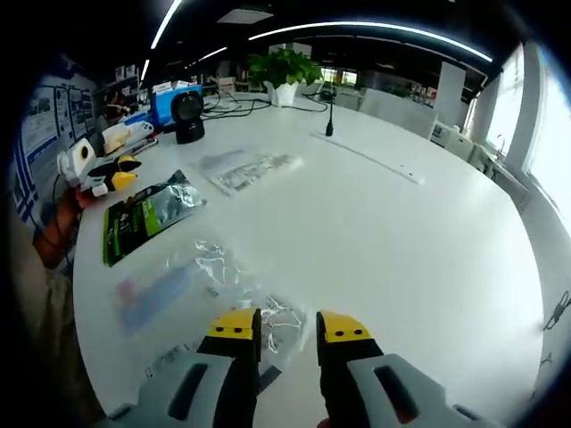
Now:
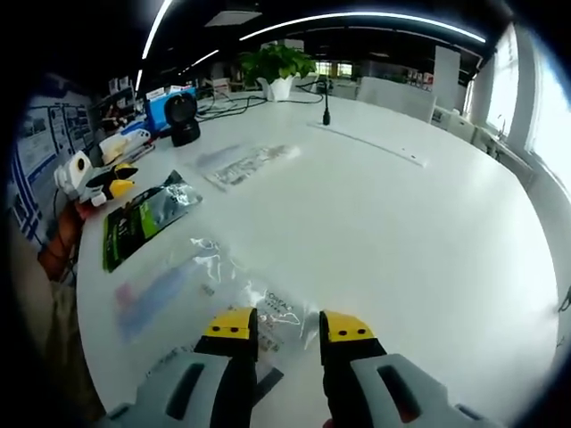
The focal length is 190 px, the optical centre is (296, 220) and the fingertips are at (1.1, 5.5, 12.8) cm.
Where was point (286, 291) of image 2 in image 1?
[287, 294]
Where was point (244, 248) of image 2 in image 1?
[247, 252]
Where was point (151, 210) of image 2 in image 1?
[154, 208]
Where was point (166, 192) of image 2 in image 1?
[170, 191]
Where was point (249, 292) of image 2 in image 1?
[251, 294]
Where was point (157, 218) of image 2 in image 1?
[161, 217]
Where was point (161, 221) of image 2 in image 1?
[165, 220]
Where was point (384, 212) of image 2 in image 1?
[380, 227]
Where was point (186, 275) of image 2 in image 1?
[190, 276]
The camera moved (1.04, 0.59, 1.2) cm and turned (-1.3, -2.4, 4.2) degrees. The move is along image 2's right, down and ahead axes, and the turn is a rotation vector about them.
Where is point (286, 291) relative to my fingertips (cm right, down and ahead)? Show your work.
In image 1: (287, 294)
Lens distortion: small
With the camera's turn undone = (287, 294) rotated by (1.3, 2.4, -4.2) degrees = (300, 289)
Shift in x = 300 - 286 = 14 px
Pixels from centre = 300 - 296 = 4 px
Depth = (focal length * move right - pixels from centre * move ahead) / shift = (190 * 1.04 - 4 * 1.2) / 14 = (197.6 - 4.8) / 14 = 192.8 / 14 = 13.8 cm
Right of the camera ≈ -0.7 cm
Down from the camera ≈ 5.4 cm
From the fingertips = (right, down, depth) - fingertips = (-0.7, 5.4, 13.8) - (1.1, 5.5, 12.8) = (-1.8, -0.1, 1.0) cm
Would the fingertips close on that exact spot? maybe
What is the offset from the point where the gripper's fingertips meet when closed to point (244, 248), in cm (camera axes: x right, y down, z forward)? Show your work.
In image 1: (247, 252)
Lens distortion: small
With the camera's turn undone = (247, 252) rotated by (1.3, 2.4, -4.2) degrees = (258, 250)
Shift in x = 258 - 244 = 14 px
Pixels from centre = 258 - 296 = -38 px
Depth = (focal length * move right - pixels from centre * move ahead) / shift = (190 * 1.04 - (-38) * 1.2) / 14 = (197.6 - (-45.6)) / 14 = 243.2 / 14 = 17.4 cm
Right of the camera ≈ -4.9 cm
Down from the camera ≈ 2.7 cm
From the fingertips = (right, down, depth) - fingertips = (-4.9, 2.7, 17.4) - (1.1, 5.5, 12.8) = (-6.0, -2.8, 4.6) cm
Would the fingertips close on that exact spot? no
